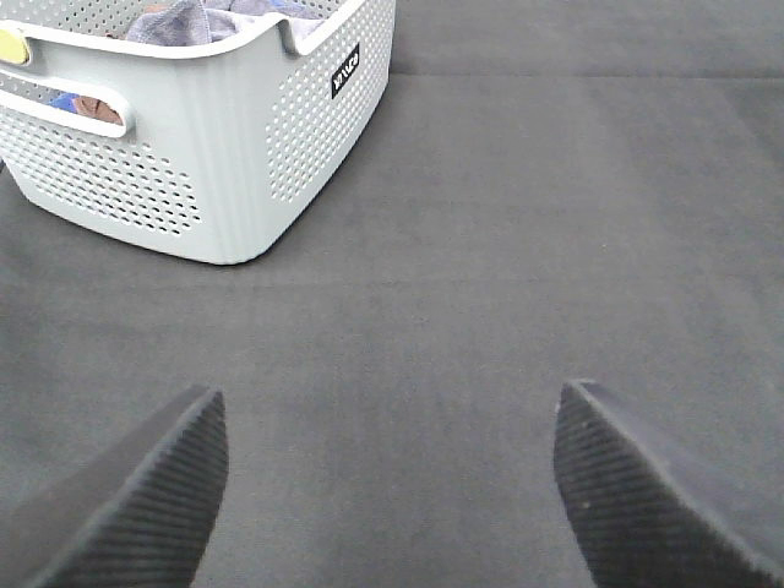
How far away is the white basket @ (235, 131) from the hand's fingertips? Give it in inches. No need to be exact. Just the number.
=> 12
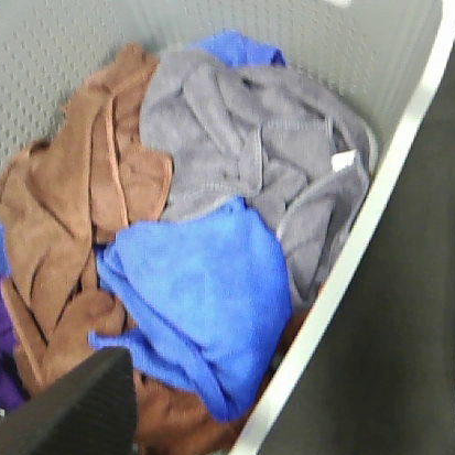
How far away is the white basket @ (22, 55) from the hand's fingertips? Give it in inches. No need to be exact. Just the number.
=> 14
